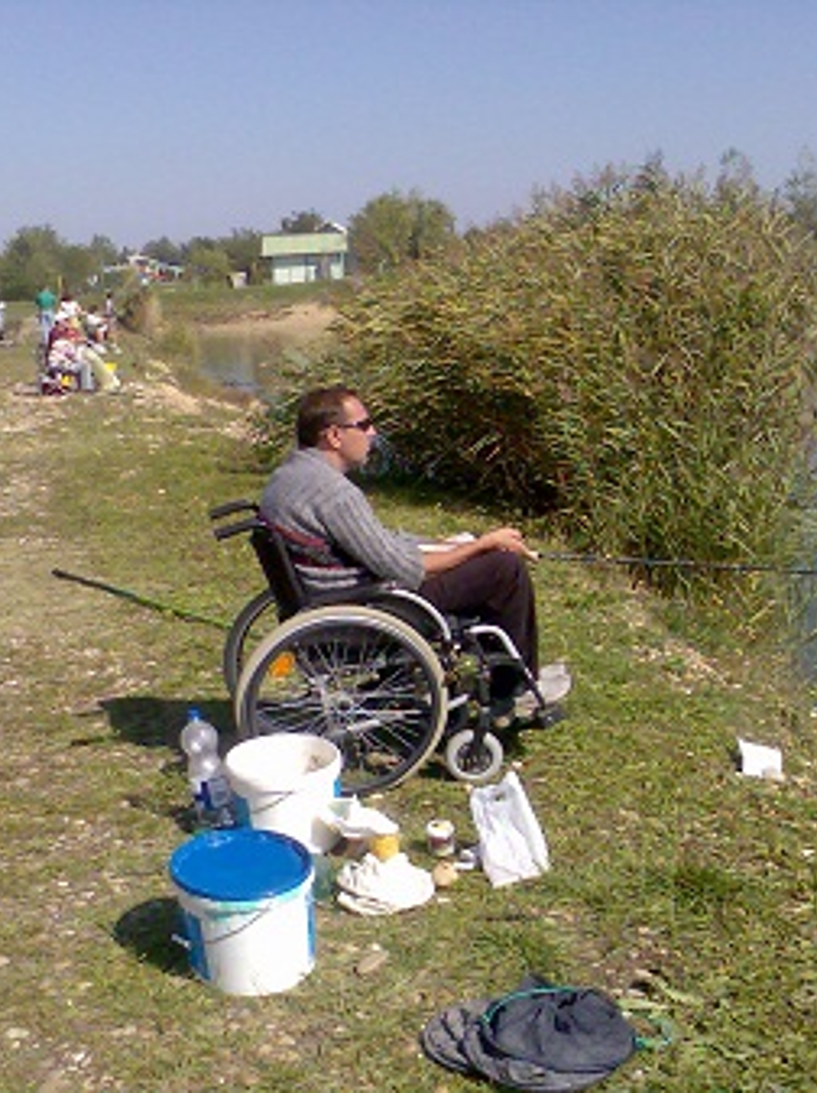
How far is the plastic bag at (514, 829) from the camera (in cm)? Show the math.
Edges: (506, 771), (537, 878)
Real size ≈ 35.6 cm
Size in pixels = √((537 - 506)² + (878 - 771)²) = 111 px
Focal length ≈ 1350 px
Depth = focal length × real size / size in pixels = 1350 × 35.6 / 111 = 433.0 cm
